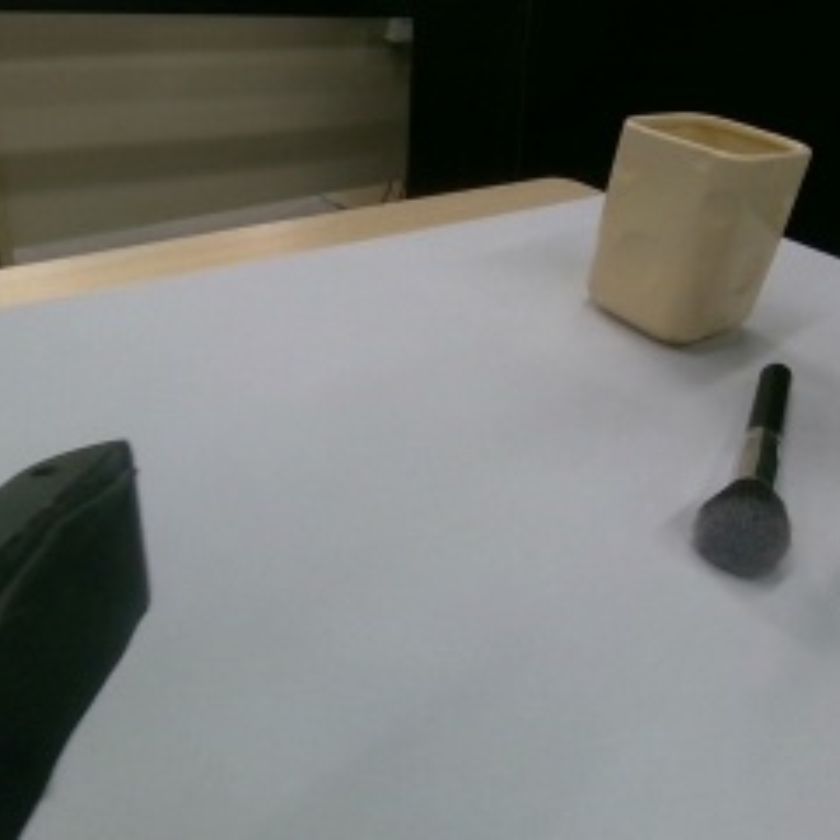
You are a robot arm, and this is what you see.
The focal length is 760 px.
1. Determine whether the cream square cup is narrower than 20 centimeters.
Yes
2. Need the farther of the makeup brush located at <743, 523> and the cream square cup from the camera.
cream square cup
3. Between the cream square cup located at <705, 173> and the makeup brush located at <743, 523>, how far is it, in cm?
19.0
